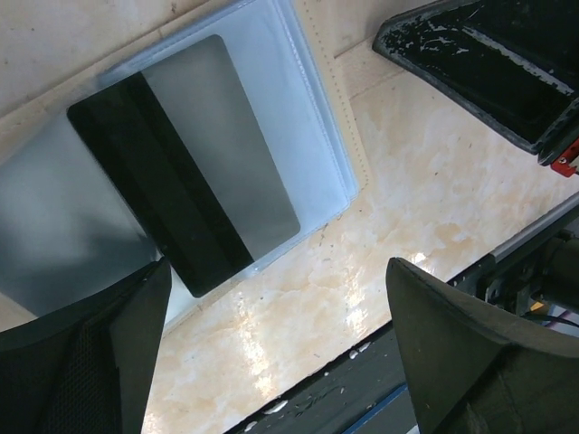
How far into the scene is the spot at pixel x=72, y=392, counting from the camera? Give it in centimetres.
7.7 cm
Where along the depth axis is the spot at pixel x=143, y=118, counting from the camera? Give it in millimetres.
132 mm
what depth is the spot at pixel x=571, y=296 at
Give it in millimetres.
327 mm
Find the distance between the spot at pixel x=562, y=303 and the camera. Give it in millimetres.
340 mm
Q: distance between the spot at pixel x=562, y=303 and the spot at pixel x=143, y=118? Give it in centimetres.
36.8 cm
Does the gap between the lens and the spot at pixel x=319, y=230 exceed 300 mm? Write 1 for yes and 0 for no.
0
